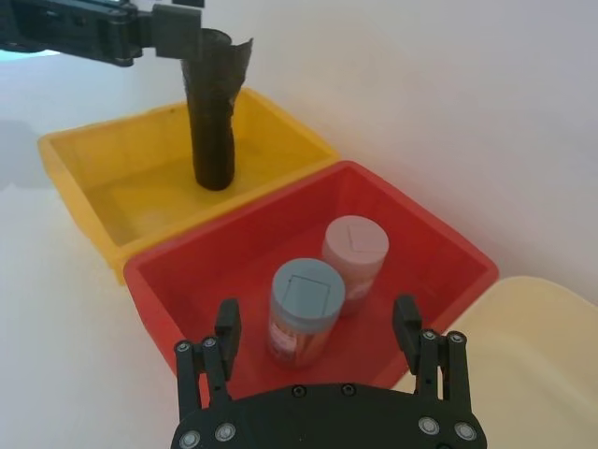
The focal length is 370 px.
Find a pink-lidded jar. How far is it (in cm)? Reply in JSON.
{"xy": [356, 247], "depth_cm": 27.8}
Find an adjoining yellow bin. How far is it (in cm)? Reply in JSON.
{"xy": [121, 173], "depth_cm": 40.5}
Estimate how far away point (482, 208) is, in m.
0.347
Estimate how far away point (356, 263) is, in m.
0.268
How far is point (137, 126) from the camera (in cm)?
38.7
